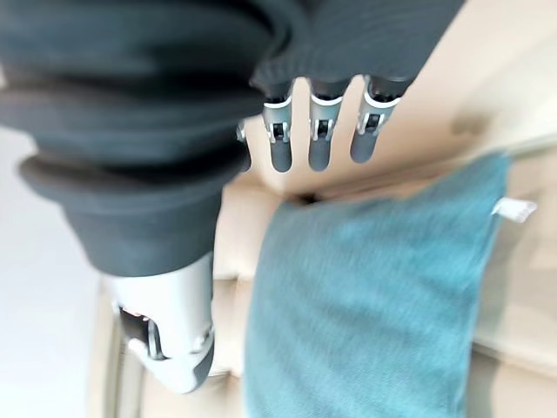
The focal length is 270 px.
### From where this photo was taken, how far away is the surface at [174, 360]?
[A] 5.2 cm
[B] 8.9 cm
[B] 8.9 cm

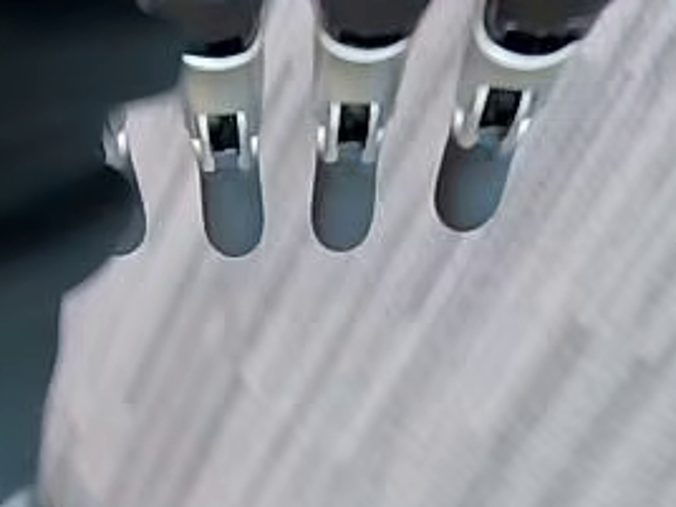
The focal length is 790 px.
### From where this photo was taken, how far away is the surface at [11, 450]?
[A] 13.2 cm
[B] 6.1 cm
[B] 6.1 cm

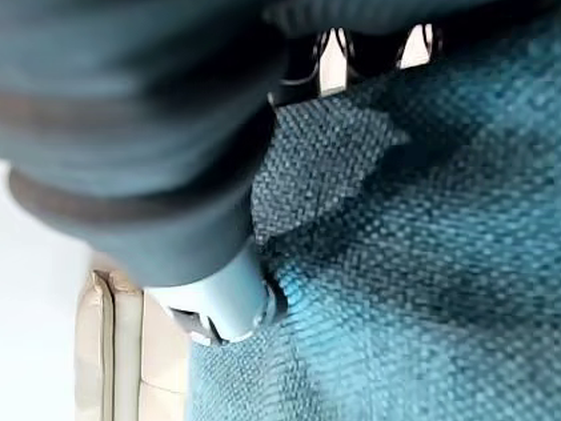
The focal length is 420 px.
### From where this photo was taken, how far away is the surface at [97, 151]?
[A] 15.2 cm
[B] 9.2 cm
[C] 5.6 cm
[C] 5.6 cm

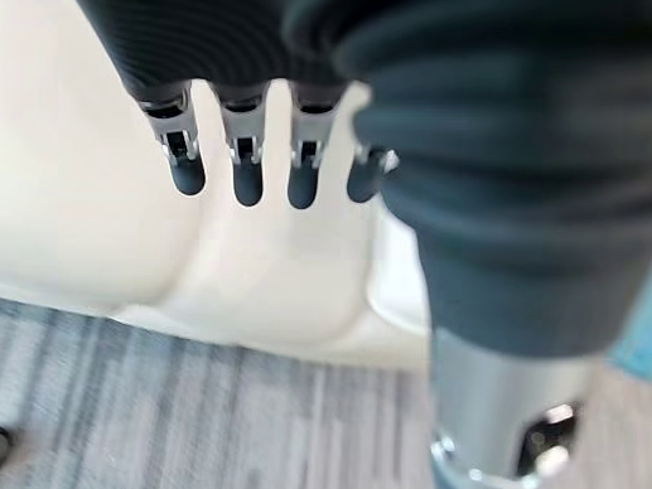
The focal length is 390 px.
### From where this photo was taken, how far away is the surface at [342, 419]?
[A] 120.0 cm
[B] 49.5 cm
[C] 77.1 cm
[C] 77.1 cm

